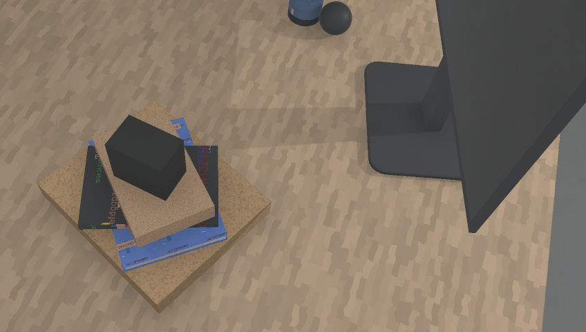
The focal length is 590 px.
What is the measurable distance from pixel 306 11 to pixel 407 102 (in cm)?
23.3

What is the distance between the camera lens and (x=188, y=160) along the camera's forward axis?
30.09 inches

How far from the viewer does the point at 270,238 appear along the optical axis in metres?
0.819

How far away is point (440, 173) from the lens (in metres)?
0.893

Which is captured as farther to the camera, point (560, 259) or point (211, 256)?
point (560, 259)

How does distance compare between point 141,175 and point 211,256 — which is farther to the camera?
point 211,256

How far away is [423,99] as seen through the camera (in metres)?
0.950

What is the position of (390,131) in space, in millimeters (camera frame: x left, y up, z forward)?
(-152, 53, 925)

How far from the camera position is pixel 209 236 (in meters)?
0.758

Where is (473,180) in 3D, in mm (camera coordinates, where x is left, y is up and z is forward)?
(-209, -16, 689)

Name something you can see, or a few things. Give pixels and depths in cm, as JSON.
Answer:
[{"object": "box", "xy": [146, 157], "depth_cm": 67.7}, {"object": "monitor", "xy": [493, 97], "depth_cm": 65.2}, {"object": "ball", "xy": [335, 18], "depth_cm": 99.0}]

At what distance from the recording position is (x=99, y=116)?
0.895 m

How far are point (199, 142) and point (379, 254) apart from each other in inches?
11.79

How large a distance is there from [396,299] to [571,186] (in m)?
1.178

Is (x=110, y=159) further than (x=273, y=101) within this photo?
No

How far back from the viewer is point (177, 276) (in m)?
0.739

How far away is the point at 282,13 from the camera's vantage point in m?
1.051

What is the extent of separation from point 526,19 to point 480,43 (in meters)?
0.115
